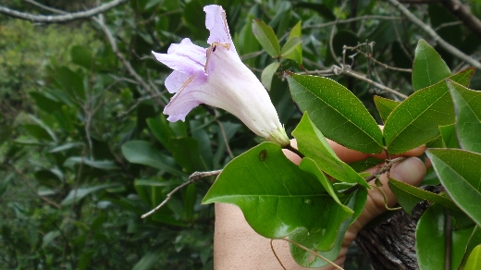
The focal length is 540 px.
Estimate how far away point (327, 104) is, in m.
0.28
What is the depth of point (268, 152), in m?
0.25
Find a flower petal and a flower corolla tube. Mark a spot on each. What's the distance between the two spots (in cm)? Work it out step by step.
Flower petal: pixel (179, 63), depth ≈ 29.0 cm
Flower corolla tube: pixel (219, 80), depth ≈ 28.3 cm
Difference in the image plane ≈ 2.4 cm
Depth difference = 29.0 - 28.3 = 0.7 cm
Straight-line distance = sqrt(difference in the image plane^2 + depth difference^2) = sqrt(2.4^2 + 0.7^2) = 2.5 cm
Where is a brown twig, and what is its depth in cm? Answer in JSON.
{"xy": [180, 187], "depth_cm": 27.1}
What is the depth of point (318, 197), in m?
0.26
